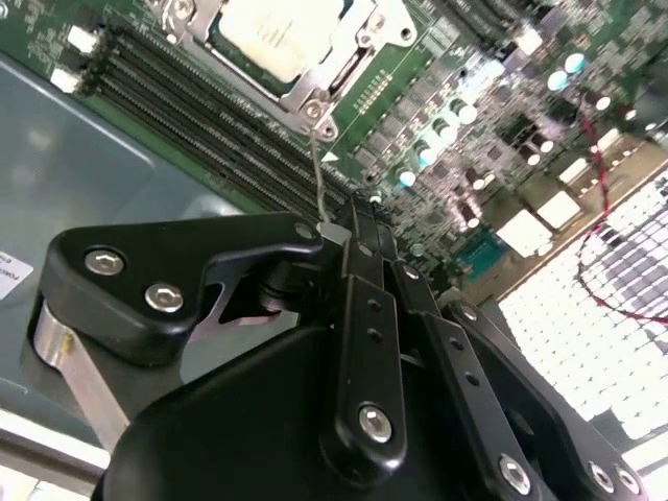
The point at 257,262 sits 3.9 in from the camera.
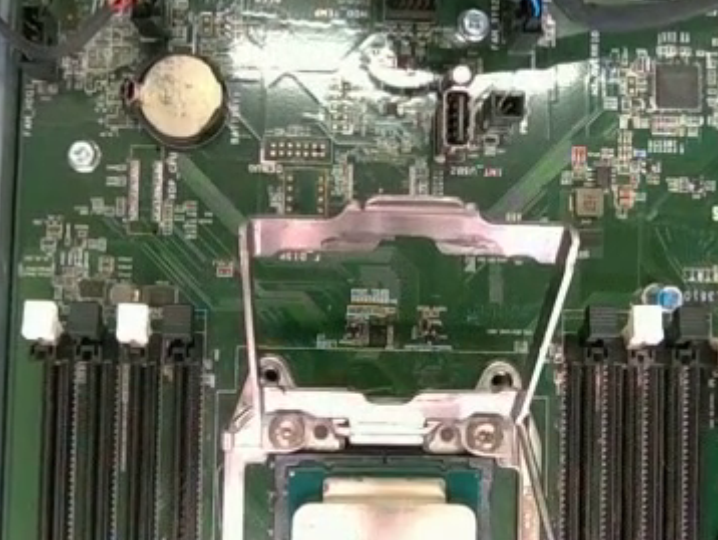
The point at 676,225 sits 7.8 in from the camera.
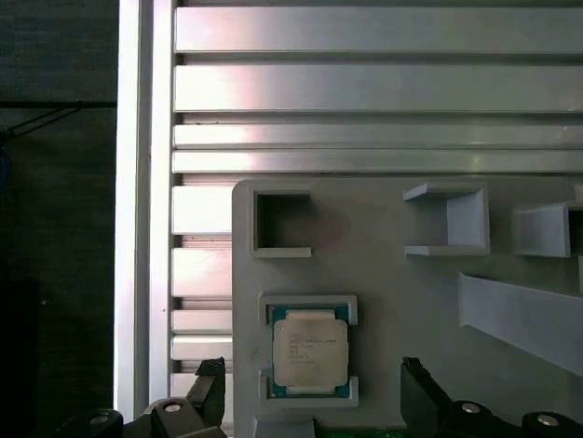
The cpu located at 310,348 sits 8.3 in from the camera.
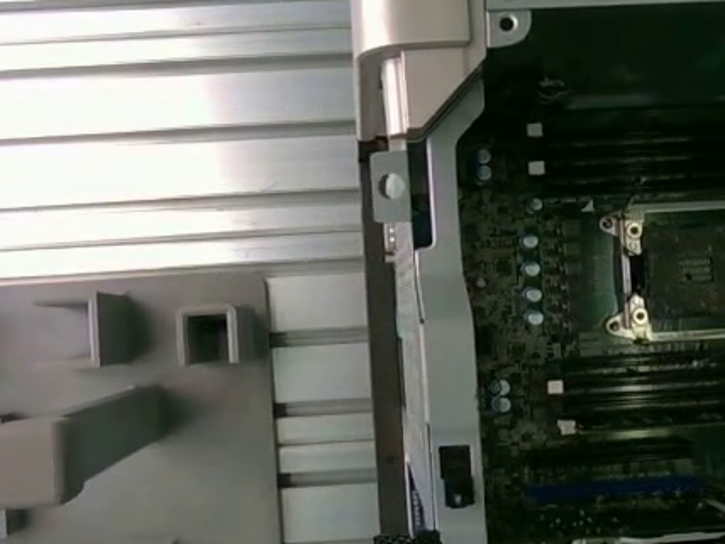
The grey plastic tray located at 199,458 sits 14.6 in from the camera.
